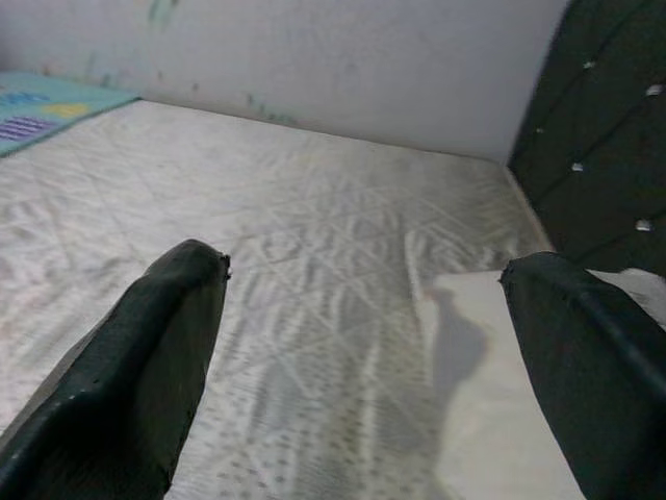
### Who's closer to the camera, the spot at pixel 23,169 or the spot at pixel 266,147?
The spot at pixel 23,169.

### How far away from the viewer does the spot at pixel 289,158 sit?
Approximately 1133 mm.

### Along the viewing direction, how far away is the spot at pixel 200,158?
Approximately 1060 mm.

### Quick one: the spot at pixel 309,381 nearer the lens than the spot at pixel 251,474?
No.

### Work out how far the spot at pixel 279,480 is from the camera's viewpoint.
Approximately 442 mm.

